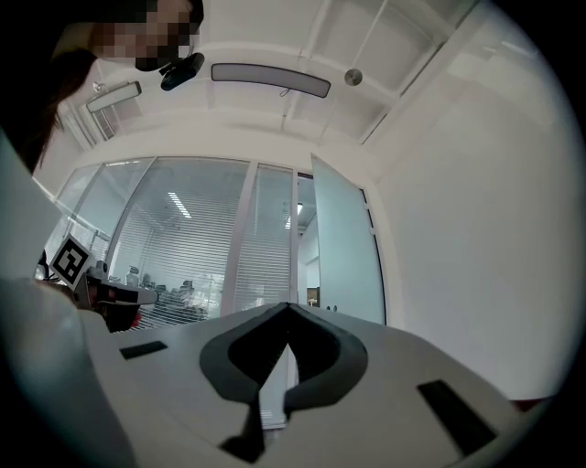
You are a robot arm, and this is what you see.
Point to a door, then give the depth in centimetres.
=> (x=343, y=256), 92 centimetres
